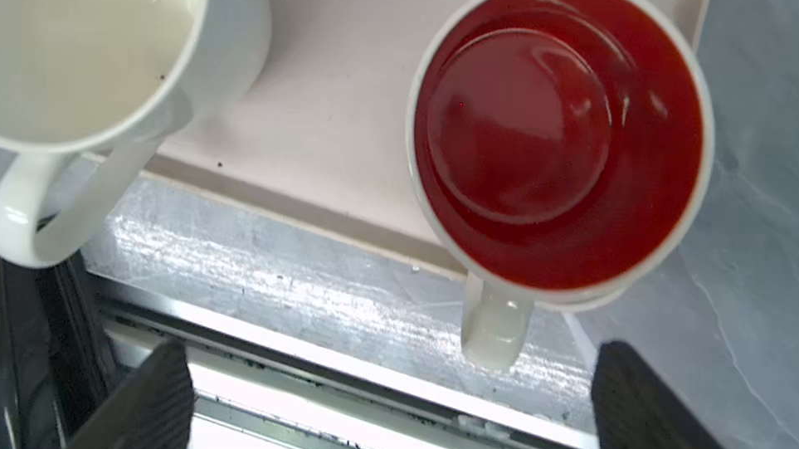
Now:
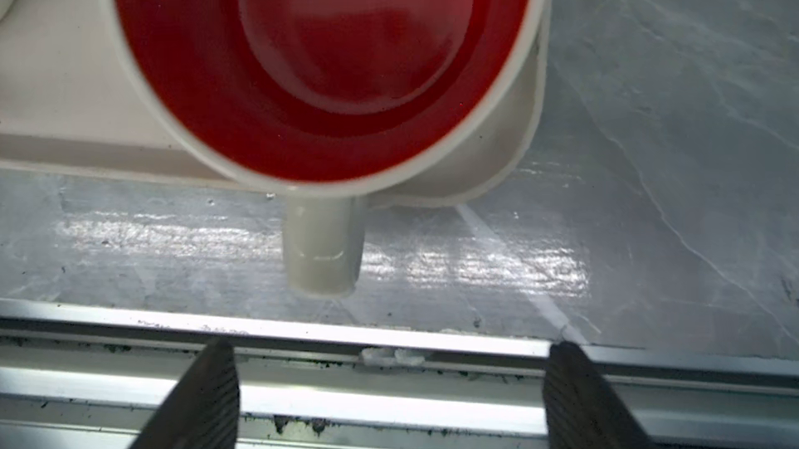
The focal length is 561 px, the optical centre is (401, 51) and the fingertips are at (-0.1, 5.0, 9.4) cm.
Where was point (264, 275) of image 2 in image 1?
[399, 333]
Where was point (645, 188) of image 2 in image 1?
[722, 333]
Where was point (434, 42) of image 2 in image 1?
[561, 180]
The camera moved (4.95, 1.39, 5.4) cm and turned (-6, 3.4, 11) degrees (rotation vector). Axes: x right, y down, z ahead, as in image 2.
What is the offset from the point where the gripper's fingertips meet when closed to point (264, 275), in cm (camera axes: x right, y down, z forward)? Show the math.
Same point in image 1: (399, 333)
Lens distortion: small
Corrected for the turn = (399, 333) rotated by (6, -3.4, -11) degrees = (413, 262)
Parallax in x = 413 − 264 = 149 px
Pixels from centre = 413 − 401 = 12 px
Depth = (focal length × move right − pixels from centre × move ahead) / parallax = (561 × 4.95 − 12 × 5.4) / 149 = (2776.95 − 64.8) / 149 = 2712.15 / 149 = 18.2 cm
Right of the camera ≈ -4.5 cm
Down from the camera ≈ 6.9 cm
Offset = (right, down, depth) − fingertips = (-4.5, 6.9, 18.2) − (-0.1, 5.0, 9.4) = (-4.4, 1.9, 8.8) cm
If I closed now, would that point be between the fingertips? no
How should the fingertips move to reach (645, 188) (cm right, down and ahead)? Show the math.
Same point in image 1: (722, 333)
Lens distortion: small
Corrected for the turn = (722, 333) rotated by (6, -3.4, -11) degrees = (707, 198)
Parallax in x = 707 − 645 = 62 px
Pixels from centre = 707 − 401 = 306 px
Depth = (focal length × move right − pixels from centre × move ahead) / parallax = (561 × 4.95 − 306 × 5.4) / 62 = (2776.95 − 1652.4) / 62 = 1124.55 / 62 = 18.1 cm
Right of the camera ≈ 8.0 cm
Down from the camera ≈ 4.2 cm
Offset = (right, down, depth) − fingertips = (8.0, 4.2, 18.1) − (-0.1, 5.0, 9.4) = (8.1, -0.8, 8.7) cm
If I closed now, would that point be between the fingertips? no
